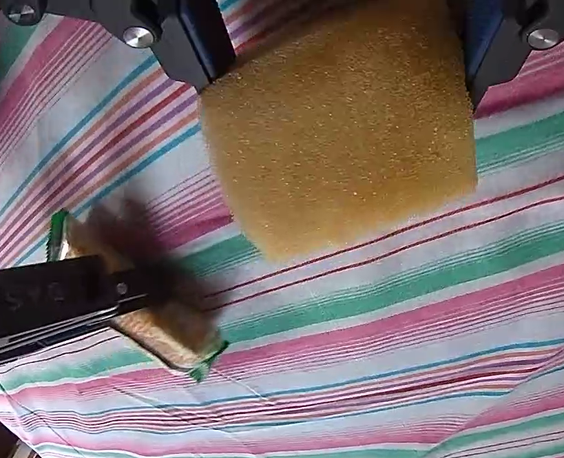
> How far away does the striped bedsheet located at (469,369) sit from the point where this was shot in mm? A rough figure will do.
roughly 185mm
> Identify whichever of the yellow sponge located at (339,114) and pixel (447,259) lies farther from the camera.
pixel (447,259)
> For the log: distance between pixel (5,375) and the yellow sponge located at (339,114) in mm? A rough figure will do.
roughly 486mm
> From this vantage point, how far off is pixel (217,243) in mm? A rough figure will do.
roughly 182mm
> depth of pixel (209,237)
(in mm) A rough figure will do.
roughly 181mm
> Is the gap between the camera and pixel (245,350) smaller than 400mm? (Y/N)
Y
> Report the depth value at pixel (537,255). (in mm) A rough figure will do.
roughly 141mm
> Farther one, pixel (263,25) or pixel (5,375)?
pixel (5,375)
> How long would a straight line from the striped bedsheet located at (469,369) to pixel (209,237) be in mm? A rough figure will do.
roughly 138mm
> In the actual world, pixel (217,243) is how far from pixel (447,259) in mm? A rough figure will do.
roughly 96mm
